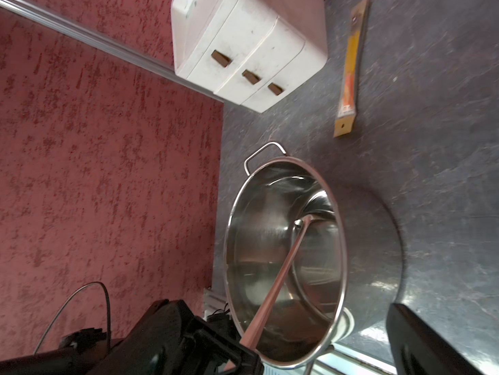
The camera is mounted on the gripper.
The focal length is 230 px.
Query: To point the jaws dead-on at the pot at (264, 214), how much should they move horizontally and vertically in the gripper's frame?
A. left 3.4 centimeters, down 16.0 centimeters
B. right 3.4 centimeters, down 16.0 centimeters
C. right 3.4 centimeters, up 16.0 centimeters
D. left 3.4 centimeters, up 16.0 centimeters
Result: A
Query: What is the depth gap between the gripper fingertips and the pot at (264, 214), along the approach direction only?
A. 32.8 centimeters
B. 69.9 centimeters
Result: A
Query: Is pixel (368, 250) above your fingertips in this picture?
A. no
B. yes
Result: B
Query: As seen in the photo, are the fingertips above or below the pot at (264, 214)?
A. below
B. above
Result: A
